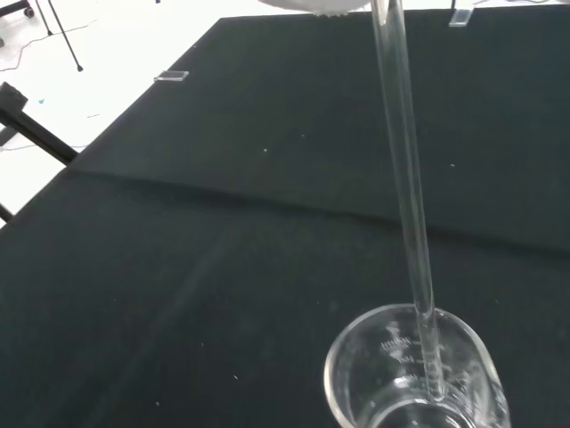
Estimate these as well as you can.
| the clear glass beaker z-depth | 0.268 meters |
